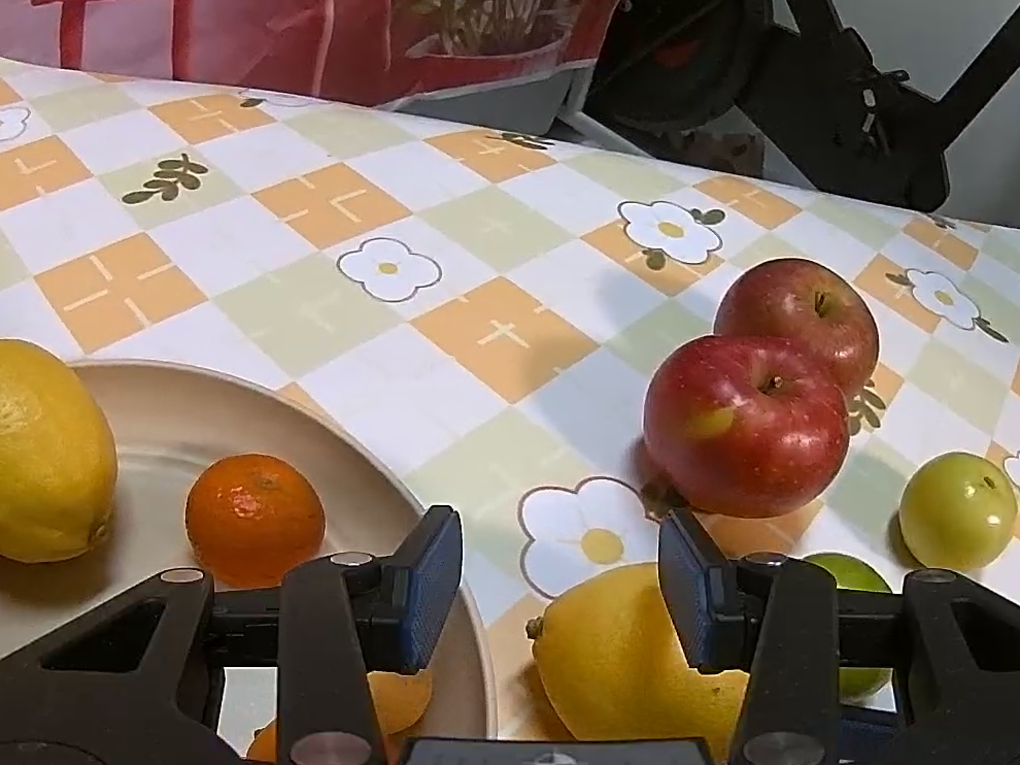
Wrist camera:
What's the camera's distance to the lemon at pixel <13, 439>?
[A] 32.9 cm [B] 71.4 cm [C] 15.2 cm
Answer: [C]
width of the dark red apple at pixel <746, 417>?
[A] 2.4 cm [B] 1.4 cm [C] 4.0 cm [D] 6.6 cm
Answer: [D]
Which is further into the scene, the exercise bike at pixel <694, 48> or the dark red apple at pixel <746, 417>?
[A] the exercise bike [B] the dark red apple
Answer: [A]
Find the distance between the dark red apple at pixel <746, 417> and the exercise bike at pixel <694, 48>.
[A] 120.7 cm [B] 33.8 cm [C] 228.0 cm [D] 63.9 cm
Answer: [A]
